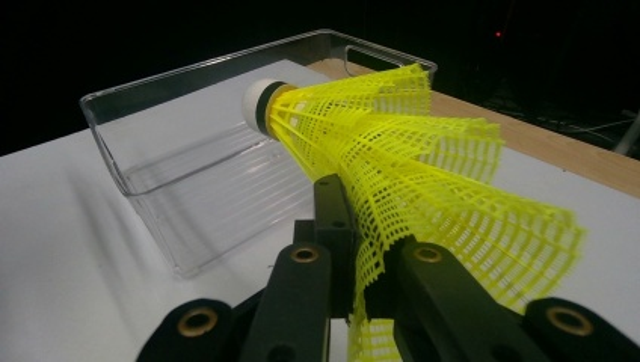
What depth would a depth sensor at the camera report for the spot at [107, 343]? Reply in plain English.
Looks like 189 millimetres.
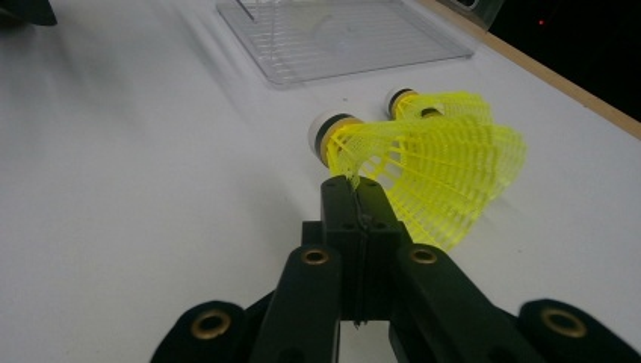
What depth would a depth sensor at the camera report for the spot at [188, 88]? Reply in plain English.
Looks like 250 millimetres.
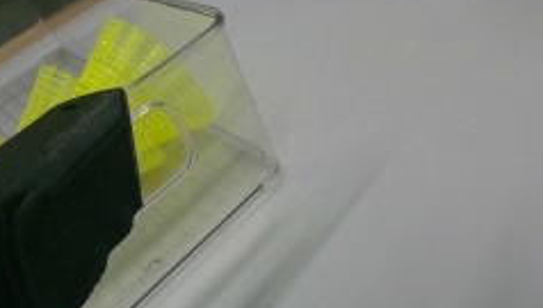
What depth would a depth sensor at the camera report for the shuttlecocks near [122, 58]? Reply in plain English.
Looks like 212 millimetres.
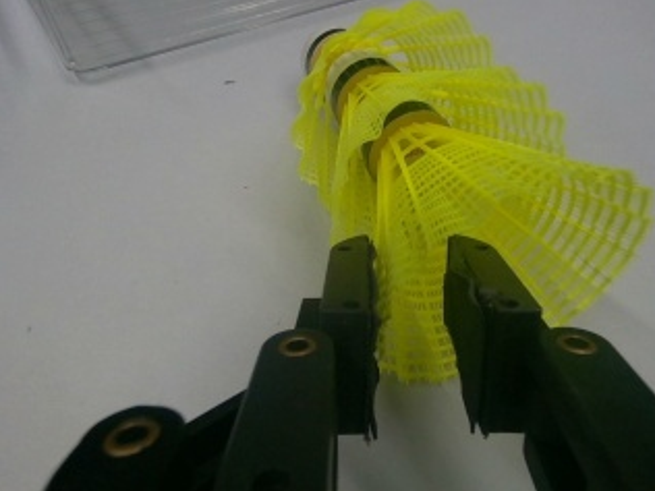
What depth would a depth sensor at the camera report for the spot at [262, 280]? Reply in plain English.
Looks like 135 millimetres.
